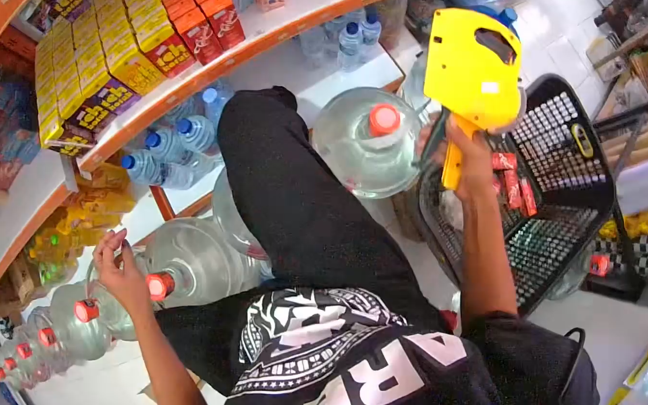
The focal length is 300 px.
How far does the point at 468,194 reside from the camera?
1.134 ft

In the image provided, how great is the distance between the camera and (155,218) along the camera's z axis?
34.73 inches

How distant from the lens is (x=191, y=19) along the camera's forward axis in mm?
375

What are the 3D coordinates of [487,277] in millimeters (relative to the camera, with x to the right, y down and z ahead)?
(212, 102, 336)

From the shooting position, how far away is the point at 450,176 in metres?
0.360

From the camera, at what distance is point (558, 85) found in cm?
53.6

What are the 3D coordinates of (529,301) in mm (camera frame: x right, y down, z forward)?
(481, 246, 549)

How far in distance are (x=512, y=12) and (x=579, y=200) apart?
0.620m

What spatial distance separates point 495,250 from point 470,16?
0.295 metres

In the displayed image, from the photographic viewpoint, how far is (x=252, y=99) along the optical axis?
462 mm

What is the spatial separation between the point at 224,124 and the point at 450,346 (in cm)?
43.2

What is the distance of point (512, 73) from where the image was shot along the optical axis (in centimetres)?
28.1

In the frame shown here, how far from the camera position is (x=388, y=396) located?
0.600 ft

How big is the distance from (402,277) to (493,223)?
0.651 ft

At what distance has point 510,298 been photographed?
327 mm

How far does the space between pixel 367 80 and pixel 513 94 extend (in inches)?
26.54

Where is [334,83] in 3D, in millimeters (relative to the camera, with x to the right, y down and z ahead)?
(34, -392, 925)

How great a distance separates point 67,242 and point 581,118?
5.191ft
